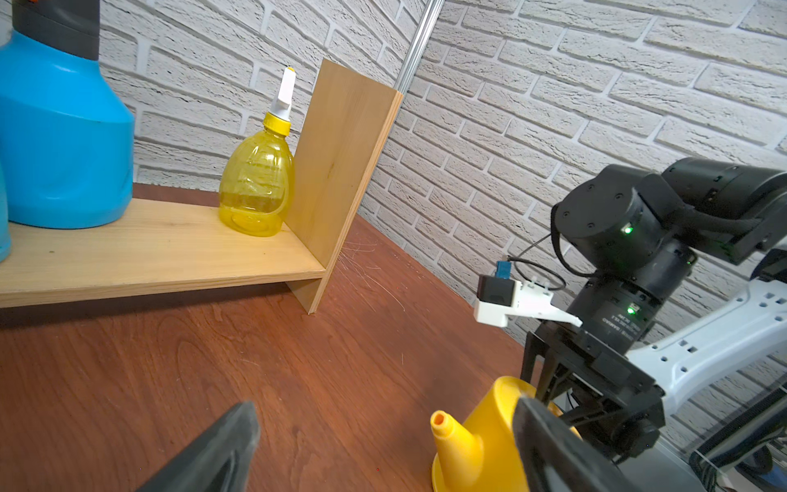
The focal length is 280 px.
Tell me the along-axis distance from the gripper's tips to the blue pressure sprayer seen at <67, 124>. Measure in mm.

166 millimetres.

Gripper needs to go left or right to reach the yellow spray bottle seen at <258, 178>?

Left.

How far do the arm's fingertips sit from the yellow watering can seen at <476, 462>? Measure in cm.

19.3 centimetres.

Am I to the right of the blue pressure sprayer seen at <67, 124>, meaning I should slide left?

Yes.

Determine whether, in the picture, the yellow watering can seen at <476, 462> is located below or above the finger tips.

Below.

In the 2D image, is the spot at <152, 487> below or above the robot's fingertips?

Below.

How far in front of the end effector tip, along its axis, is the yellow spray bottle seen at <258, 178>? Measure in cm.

29.6 centimetres.

